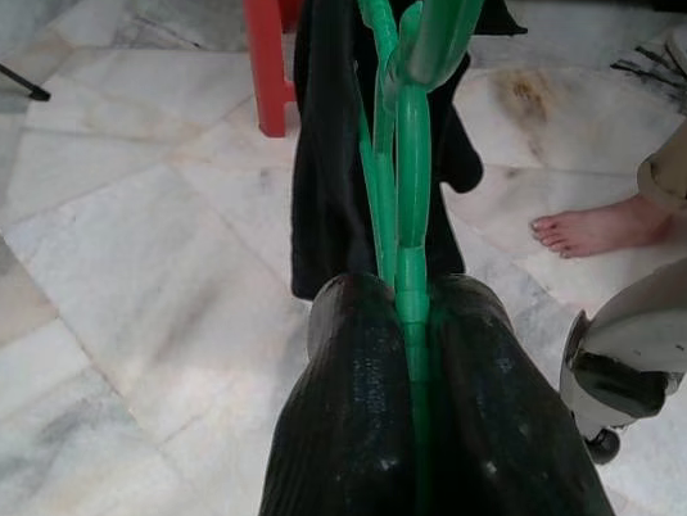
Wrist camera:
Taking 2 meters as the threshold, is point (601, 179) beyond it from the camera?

No.

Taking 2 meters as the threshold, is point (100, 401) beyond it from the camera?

No.

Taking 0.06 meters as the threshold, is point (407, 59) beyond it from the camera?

Yes.

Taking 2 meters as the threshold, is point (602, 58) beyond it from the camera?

No.

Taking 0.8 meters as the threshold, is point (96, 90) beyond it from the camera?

Yes.

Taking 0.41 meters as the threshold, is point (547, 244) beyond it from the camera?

Yes.

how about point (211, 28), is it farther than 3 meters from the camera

No.

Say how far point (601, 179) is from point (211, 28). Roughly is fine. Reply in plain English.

Estimated: 0.91 meters.

